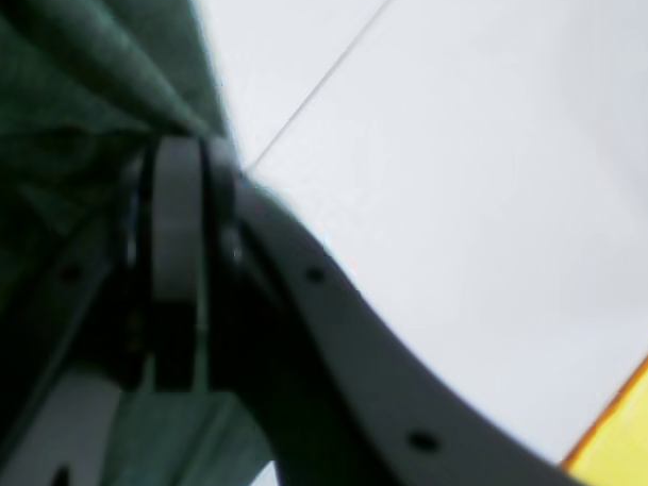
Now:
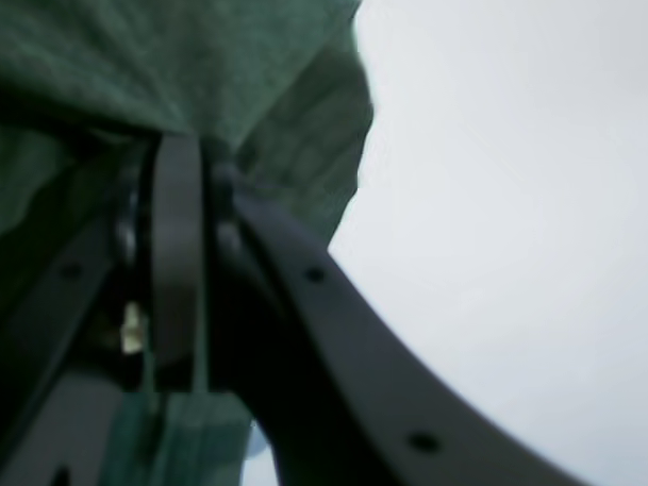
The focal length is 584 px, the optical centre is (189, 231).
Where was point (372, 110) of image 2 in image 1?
hidden
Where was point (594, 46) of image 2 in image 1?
[511, 289]
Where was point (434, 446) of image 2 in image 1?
on the gripper
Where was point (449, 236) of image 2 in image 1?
hidden
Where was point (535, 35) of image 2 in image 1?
[478, 279]
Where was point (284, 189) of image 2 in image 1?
hidden
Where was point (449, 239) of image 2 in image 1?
hidden
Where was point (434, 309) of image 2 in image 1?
hidden
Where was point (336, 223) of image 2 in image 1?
hidden
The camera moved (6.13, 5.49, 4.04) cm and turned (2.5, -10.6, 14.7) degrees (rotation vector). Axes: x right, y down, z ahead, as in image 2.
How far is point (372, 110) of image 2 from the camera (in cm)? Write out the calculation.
In image 1: hidden, so can't triangulate
Depth ≈ 16.4 cm
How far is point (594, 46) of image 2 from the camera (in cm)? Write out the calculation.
In image 1: (511, 289)
Lens distortion: small
Without the rotation = (511, 289) rotated by (-2.5, 10.6, -14.7) degrees = (678, 214)
Shift in y = 214 - 46 = 168 px
Pixels from centre = 214 - 231 = -17 px
Depth = (focal length · move down - pixels from centre · move ahead) / shift = (584 · 5.49 - (-17) · 4.04) / 168 = (3206.16 - (-68.68)) / 168 = 3274.84 / 168 = 19.5 cm
